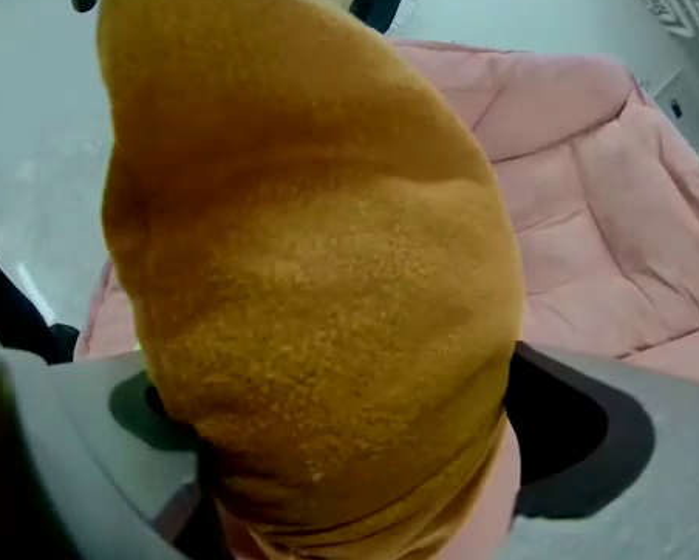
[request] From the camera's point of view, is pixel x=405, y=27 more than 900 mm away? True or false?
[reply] True
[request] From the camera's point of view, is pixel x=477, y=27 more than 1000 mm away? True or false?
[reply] True
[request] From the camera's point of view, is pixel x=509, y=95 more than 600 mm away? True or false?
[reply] False
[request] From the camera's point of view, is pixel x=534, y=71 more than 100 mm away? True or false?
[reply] True
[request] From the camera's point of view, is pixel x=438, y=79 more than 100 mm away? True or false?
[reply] True
